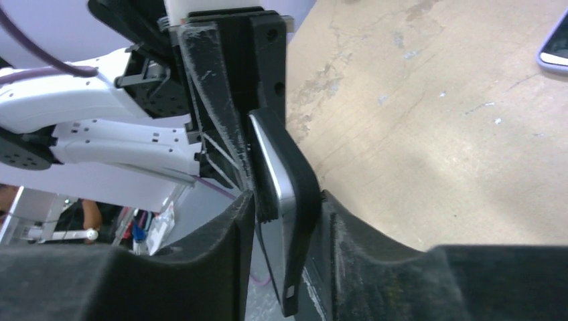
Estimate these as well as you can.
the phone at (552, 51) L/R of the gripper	right
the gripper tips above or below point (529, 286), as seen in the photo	above
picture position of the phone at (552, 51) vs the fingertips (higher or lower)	higher
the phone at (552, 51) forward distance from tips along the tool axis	16 cm
